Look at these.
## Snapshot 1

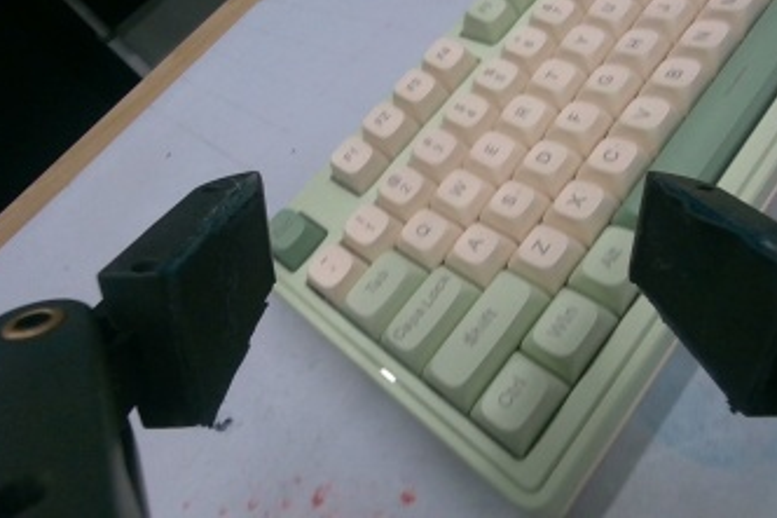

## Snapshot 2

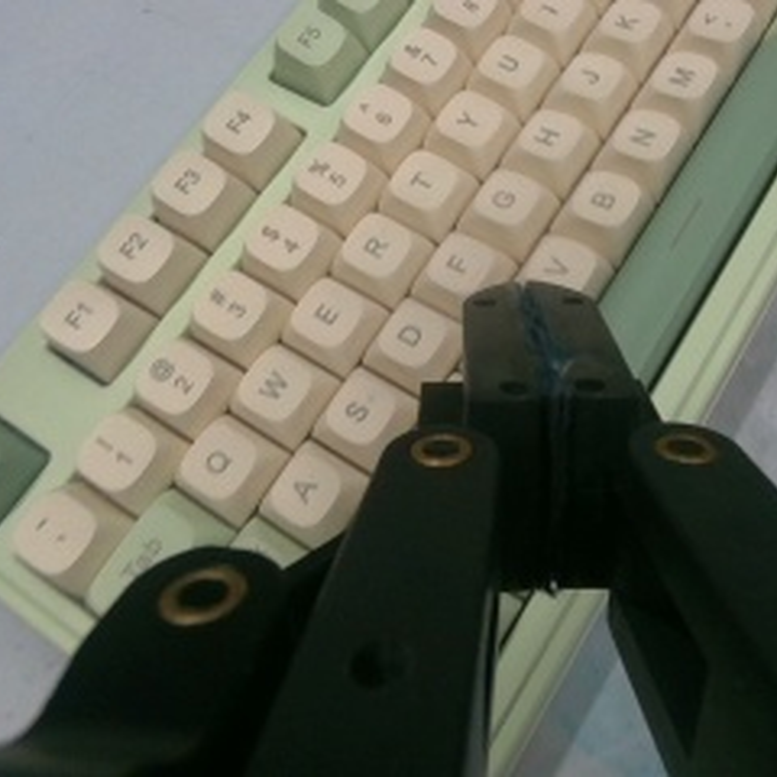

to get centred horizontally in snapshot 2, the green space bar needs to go left.
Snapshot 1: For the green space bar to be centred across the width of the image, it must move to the left.
